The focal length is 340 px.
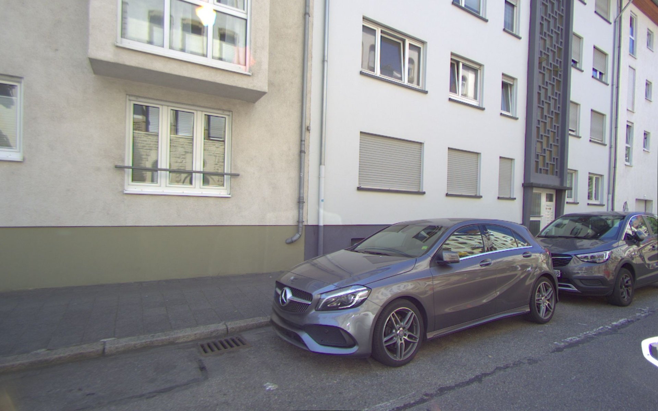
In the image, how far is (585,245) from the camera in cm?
579

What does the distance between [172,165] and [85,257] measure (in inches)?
82.7

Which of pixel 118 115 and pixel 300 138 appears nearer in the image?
pixel 118 115

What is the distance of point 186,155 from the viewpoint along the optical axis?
661cm

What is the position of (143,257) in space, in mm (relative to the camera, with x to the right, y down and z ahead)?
(-3440, 869, 6155)

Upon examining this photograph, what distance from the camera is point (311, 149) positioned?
779cm

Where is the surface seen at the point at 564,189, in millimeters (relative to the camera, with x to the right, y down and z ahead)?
(10475, -784, 15172)

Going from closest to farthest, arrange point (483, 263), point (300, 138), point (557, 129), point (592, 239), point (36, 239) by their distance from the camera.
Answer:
point (483, 263), point (36, 239), point (592, 239), point (300, 138), point (557, 129)

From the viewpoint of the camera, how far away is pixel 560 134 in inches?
542

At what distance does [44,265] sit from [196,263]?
2317 millimetres

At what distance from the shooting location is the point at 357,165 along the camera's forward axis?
28.2 feet

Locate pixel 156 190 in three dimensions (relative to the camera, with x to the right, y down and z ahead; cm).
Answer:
(-327, -31, 631)

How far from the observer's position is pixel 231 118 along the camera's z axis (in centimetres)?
687

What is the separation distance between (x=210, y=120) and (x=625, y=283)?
32.0ft

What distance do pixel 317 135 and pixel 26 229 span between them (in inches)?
217

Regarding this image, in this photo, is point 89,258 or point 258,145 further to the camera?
point 258,145

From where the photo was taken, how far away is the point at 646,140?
19.7 m

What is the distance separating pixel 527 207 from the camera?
41.2ft

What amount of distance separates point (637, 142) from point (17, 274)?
26.3 metres

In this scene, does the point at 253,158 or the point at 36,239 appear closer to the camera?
the point at 36,239

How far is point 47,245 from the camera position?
5.48 metres

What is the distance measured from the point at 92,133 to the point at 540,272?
759 centimetres

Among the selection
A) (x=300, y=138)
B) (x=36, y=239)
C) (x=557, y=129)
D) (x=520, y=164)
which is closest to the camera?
(x=36, y=239)
